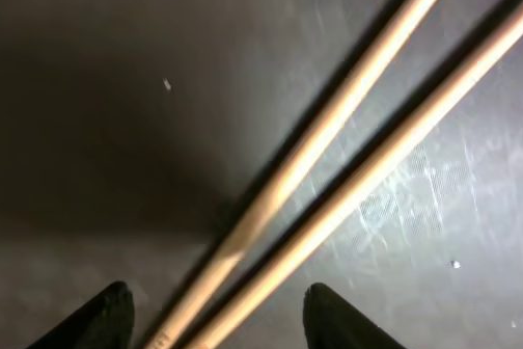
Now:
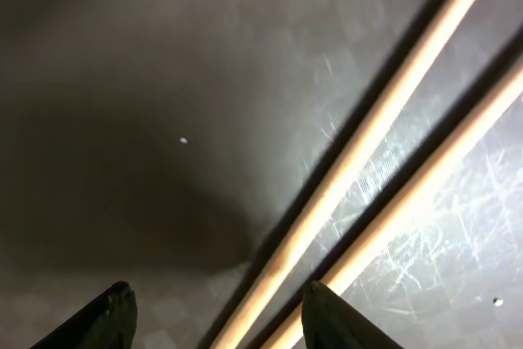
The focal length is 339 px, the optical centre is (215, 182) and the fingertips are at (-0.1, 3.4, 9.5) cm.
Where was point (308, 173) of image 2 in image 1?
[290, 126]
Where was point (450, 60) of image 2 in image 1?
[437, 21]
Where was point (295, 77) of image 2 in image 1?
[284, 29]
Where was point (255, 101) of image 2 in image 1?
[243, 49]
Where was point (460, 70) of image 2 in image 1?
[445, 31]
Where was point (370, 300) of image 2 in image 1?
[339, 259]
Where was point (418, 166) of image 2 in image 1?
[396, 127]
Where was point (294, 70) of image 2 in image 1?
[283, 21]
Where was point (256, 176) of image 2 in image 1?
[237, 126]
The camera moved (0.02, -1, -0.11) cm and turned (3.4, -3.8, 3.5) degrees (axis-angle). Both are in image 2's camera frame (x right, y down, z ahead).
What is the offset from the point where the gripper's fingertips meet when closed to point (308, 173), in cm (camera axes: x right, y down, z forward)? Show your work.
Same point in image 1: (290, 126)
Lens distortion: small
Without the rotation = (290, 126) rotated by (-3.4, 3.8, -3.5) degrees = (310, 141)
Shift in y = 141 - 173 = -32 px
Pixels from centre = 141 - 182 = -41 px
Depth = (focal length * move down - pixels from centre * move ahead) / shift = (339 * (-1) - (-41) * (-0.11)) / (-32) = (-339 - 4.51) / (-32) = -343.51 / (-32) = 10.7 cm
Right of the camera = (x - centre x) * depth / focal length = (308 - 215) * 10.7 / 339 = 2.9 cm
Down from the camera = (y - centre y) * depth / focal length = (173 - 182) * 10.7 / 339 = -0.3 cm
From the fingertips = (right, down, depth) - fingertips = (2.9, -0.3, 10.7) - (-0.1, 3.4, 9.5) = (3.0, -3.7, 1.2) cm
Would the fingertips close on that exact spot? no
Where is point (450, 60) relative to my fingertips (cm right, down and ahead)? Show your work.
Same point in image 1: (437, 21)
Lens distortion: small
Without the rotation = (437, 21) rotated by (-3.4, 3.8, -3.5) degrees = (454, 24)
Shift in y = 24 - 60 = -36 px
Pixels from centre = 24 - 182 = -158 px
Depth = (focal length * move down - pixels from centre * move ahead) / shift = (339 * (-1) - (-158) * (-0.11)) / (-36) = (-339 - 17.38) / (-36) = -356.38 / (-36) = 9.9 cm
Right of the camera = (x - centre x) * depth / focal length = (450 - 215) * 9.9 / 339 = 6.9 cm
Down from the camera = (y - centre y) * depth / focal length = (60 - 182) * 9.9 / 339 = -3.6 cm
From the fingertips = (right, down, depth) - fingertips = (6.9, -3.6, 9.9) - (-0.1, 3.4, 9.5) = (7.0, -7.0, 0.4) cm
Would the fingertips close on that exact spot? no
